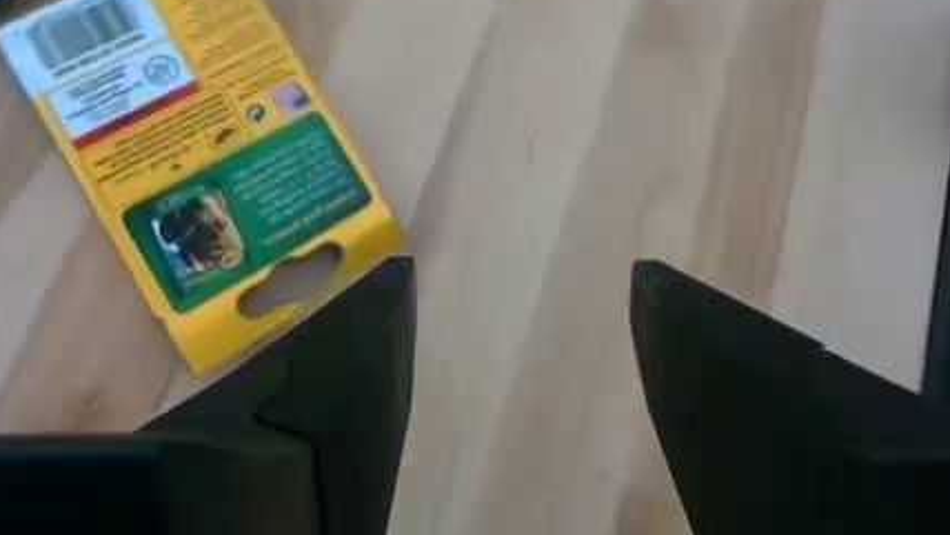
Prompt: tool tip to the yellow pack at (198, 136), distance please
(in inches)
Response: 5.0

